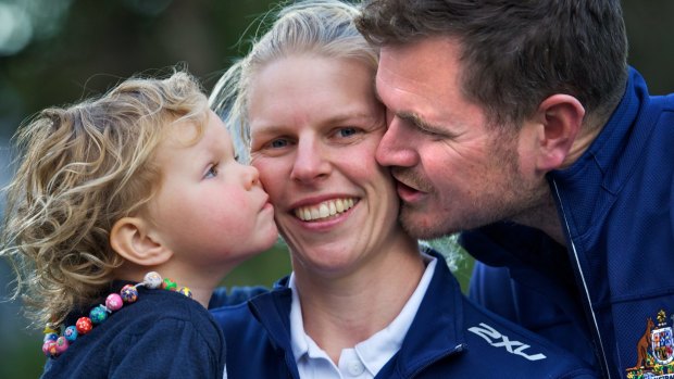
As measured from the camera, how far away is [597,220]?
2.76m

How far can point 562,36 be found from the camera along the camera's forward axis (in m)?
2.86

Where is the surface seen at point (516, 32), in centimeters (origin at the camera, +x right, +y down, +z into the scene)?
(54, -47, 285)

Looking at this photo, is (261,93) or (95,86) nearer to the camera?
(261,93)

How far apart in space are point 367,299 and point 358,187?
345 millimetres

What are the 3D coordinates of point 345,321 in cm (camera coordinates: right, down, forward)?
(2, 40, 285)

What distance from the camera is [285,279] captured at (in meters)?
3.11

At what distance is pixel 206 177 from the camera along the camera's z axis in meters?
2.58

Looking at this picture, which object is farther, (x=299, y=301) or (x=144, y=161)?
(x=299, y=301)

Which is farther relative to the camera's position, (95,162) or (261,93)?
(261,93)

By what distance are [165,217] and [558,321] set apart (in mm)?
1403

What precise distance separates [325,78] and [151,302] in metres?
0.84

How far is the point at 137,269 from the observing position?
2.51 meters

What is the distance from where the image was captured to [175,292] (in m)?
2.40

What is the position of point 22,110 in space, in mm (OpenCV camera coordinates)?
(-2858, -721, 8594)

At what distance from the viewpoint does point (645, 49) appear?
9.68 metres

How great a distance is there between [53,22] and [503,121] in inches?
265

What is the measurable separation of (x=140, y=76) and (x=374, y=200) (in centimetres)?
94

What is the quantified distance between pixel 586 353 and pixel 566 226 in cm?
49

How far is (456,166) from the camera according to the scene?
2.91 metres

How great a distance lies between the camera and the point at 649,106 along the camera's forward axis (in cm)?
291

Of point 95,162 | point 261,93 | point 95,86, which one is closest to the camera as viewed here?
point 95,162

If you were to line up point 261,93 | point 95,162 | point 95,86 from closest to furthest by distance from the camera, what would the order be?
point 95,162 → point 261,93 → point 95,86
